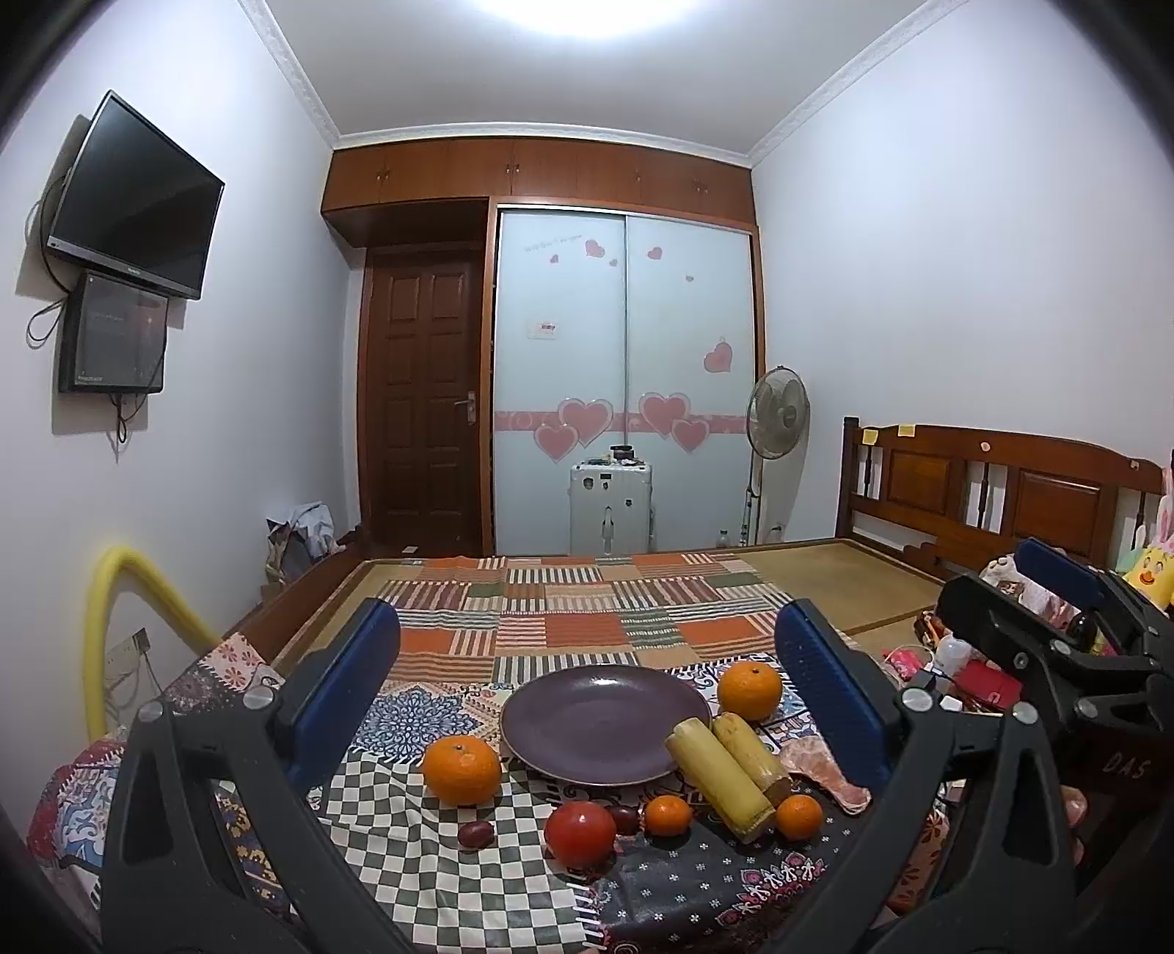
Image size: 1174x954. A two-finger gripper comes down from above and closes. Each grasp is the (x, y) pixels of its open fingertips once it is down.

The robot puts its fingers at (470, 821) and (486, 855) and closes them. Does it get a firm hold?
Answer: Yes

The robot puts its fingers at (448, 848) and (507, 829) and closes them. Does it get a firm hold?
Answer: Yes

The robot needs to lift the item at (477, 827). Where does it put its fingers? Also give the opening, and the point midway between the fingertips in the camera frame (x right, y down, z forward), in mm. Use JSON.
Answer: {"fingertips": [[446, 845], [508, 829]], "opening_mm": 48, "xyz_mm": [-79, 261, 237]}

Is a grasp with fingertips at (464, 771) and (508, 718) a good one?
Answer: No

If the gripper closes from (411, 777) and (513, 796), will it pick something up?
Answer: Yes

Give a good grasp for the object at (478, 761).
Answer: [[412, 783], [514, 771]]

